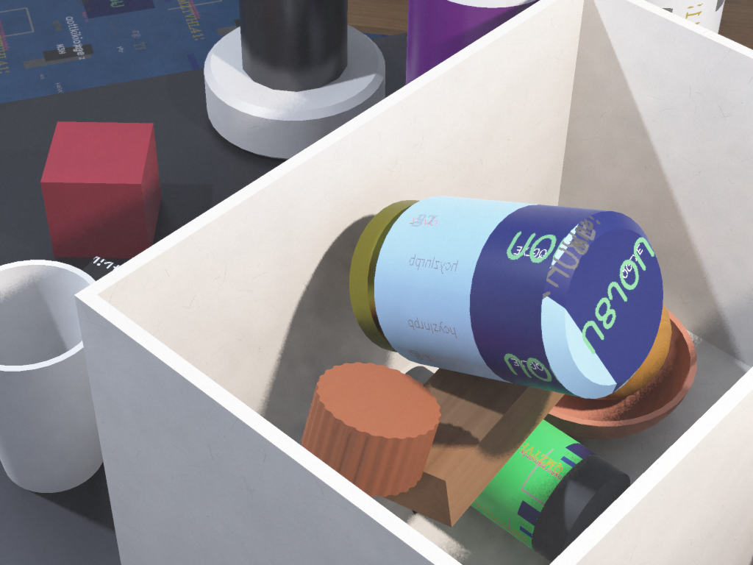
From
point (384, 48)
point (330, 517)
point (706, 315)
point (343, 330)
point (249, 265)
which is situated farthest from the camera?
point (384, 48)

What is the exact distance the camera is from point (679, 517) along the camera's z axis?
1.652 feet

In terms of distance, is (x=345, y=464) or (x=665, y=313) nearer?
(x=345, y=464)

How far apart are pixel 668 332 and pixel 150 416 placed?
10.55 inches

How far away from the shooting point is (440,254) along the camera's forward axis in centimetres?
56.7

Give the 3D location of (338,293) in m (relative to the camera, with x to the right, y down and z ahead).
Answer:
(-0.017, 0.005, 0.648)

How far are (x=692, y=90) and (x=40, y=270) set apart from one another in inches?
11.94

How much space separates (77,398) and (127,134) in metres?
0.200

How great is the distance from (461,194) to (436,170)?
0.106ft

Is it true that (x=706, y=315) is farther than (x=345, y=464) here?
Yes

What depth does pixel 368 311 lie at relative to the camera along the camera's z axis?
601 millimetres

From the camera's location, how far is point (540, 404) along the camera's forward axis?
2.039 ft

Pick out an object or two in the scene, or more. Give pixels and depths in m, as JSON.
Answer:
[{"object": "jar", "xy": [510, 291], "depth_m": 0.538}, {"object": "cap", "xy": [372, 427], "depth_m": 0.543}]

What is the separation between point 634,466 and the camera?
0.686 m

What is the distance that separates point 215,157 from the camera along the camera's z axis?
85.5cm

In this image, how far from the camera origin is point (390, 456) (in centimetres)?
54.5

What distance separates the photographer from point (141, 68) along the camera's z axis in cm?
223.9

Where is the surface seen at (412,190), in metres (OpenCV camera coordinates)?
(0.016, -0.041, 0.653)
